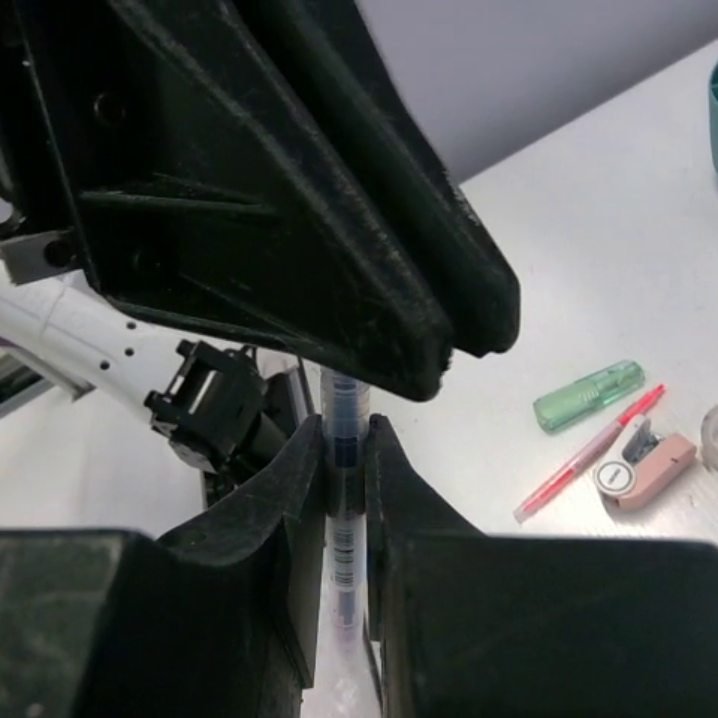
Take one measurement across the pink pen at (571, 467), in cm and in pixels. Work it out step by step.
Actual span ≈ 14.5 cm
Edge pixels: (515, 518), (664, 386)
Span in the image = sqrt((664 - 515)^2 + (518 - 386)^2) = 199 px
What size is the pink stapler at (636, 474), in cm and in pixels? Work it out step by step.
Actual span ≈ 5.8 cm
Edge pixels: (615, 504), (664, 436)
Span in the image = sqrt((664 - 615)^2 + (504 - 436)^2) = 84 px
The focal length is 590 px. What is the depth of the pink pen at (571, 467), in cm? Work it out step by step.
Distance from the camera = focal length * actual span / span in the image = 590 * 14.5 / 199 = 43.0 cm
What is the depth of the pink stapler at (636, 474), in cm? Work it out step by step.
Distance from the camera = focal length * actual span / span in the image = 590 * 5.8 / 84 = 40.7 cm
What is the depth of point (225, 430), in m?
0.443
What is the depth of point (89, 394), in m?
0.760
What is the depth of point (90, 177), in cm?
11.5
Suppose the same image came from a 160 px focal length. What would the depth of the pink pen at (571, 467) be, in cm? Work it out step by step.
Distance from the camera = focal length * actual span / span in the image = 160 * 14.5 / 199 = 11.7 cm
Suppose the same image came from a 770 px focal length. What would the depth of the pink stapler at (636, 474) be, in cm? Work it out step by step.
Distance from the camera = focal length * actual span / span in the image = 770 * 5.8 / 84 = 53.2 cm
